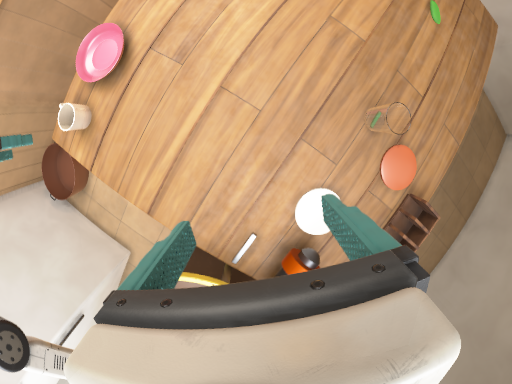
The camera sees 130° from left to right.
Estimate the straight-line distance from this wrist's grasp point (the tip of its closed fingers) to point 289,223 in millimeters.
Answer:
487

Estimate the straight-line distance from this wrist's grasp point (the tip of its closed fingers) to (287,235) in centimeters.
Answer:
50.3

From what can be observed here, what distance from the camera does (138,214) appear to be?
1491 mm

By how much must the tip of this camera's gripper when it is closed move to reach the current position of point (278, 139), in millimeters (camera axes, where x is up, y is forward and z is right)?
(166, 409, 60)

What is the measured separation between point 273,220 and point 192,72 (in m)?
0.482

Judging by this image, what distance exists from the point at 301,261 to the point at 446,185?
66.77 inches

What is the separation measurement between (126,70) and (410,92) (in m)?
0.878

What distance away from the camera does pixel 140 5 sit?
474 mm

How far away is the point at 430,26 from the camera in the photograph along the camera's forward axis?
0.469m

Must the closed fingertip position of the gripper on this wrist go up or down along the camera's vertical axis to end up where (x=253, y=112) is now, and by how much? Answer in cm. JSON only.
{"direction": "up", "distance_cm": 23.6}

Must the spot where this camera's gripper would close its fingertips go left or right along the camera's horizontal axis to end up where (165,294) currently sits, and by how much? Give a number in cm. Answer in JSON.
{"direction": "left", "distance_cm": 3.3}

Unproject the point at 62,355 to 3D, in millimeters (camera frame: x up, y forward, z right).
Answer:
(-345, 257, -408)

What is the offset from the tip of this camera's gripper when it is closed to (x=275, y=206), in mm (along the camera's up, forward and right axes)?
(-17, 459, 56)

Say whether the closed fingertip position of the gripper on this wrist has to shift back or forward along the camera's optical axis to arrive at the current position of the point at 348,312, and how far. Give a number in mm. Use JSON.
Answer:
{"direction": "back", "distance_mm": 136}

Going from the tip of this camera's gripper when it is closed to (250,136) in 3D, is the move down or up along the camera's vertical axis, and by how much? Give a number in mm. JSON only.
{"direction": "up", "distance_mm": 173}

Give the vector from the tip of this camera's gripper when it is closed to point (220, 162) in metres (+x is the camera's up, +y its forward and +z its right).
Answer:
(0.105, 0.427, -0.098)

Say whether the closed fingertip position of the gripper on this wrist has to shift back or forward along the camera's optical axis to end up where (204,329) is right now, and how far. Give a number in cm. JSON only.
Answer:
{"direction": "back", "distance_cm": 13.0}

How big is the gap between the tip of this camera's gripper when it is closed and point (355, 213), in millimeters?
83

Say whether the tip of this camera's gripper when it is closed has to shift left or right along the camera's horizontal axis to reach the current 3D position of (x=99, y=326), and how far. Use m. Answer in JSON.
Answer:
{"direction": "left", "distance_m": 0.053}

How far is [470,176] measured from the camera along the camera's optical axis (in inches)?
54.63
